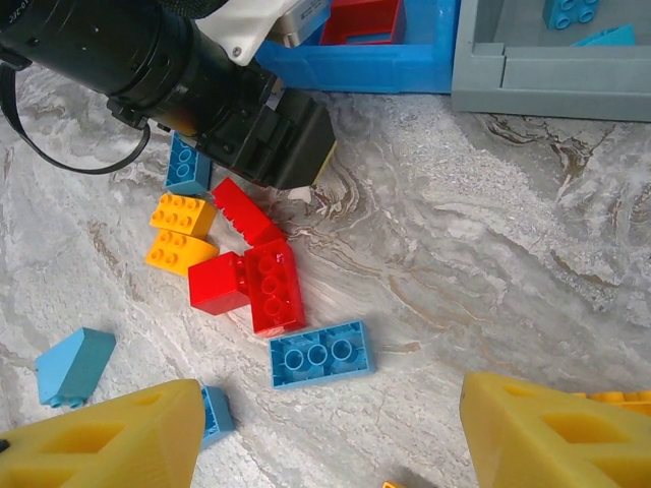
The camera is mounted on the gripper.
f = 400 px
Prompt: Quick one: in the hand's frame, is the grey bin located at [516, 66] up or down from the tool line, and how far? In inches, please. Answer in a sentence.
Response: The up/down move of the end effector in its own frame that lines it up with the grey bin located at [516, 66] is 2.7 in up.

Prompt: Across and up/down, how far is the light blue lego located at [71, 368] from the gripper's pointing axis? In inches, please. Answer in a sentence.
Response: The in-plane displacement from the gripper axis to the light blue lego located at [71, 368] amounts to 7.6 in left and 5.5 in down.

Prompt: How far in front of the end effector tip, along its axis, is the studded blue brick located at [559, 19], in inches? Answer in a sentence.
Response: Moving straight along its axis, the tool tip reaches the level of the studded blue brick located at [559, 19] after 10.8 in.

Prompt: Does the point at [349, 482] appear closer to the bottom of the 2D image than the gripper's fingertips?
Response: Yes.

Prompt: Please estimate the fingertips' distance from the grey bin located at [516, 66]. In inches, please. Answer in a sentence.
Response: The Euclidean distance from the gripper fingertips to the grey bin located at [516, 66] is 9.4 in.

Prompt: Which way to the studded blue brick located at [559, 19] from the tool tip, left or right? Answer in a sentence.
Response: Relative to the end effector, the studded blue brick located at [559, 19] falls on the right.

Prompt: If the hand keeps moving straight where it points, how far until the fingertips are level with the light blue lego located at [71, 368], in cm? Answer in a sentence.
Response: Only counting the approach direction, the light blue lego located at [71, 368] is forward of the fingertip plane by 15.9 cm.

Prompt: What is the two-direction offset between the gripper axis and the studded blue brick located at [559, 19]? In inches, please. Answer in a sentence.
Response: Aligning the claw with the studded blue brick located at [559, 19] in gripper coordinates takes 7.0 in right and 3.9 in up.

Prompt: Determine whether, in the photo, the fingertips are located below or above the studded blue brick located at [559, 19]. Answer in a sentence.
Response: The fingertips appear below the studded blue brick located at [559, 19] in the photo.

